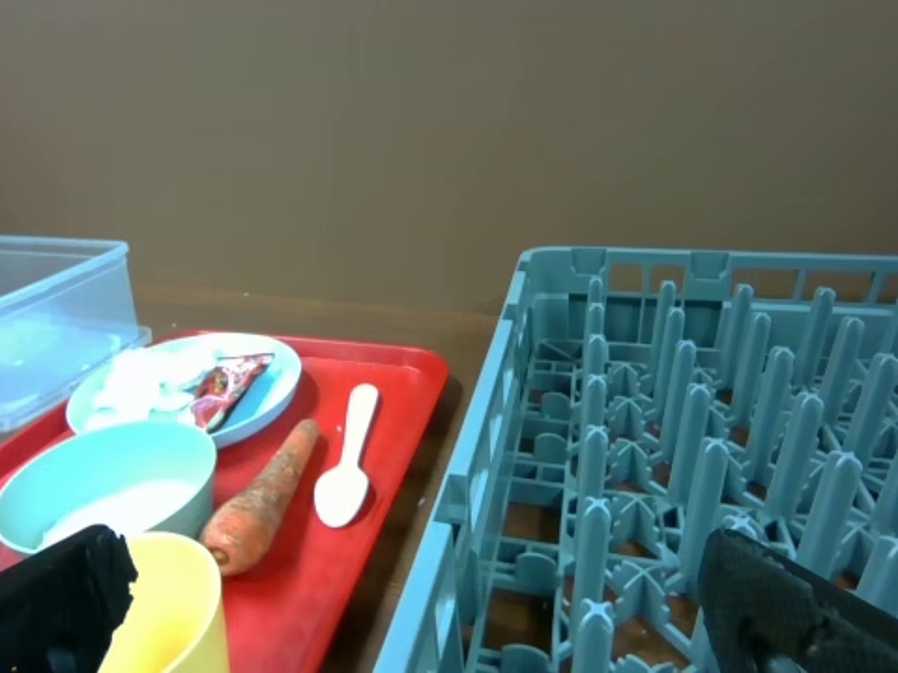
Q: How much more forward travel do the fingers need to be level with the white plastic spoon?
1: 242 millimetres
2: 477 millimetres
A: 1: 242 millimetres
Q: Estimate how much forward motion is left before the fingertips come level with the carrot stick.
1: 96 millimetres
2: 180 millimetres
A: 2: 180 millimetres
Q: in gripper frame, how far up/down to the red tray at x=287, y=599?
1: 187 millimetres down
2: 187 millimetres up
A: 1: 187 millimetres down
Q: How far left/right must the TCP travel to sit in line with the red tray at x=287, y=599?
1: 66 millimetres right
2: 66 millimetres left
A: 2: 66 millimetres left
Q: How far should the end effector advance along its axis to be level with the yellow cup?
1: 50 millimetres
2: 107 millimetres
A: 2: 107 millimetres
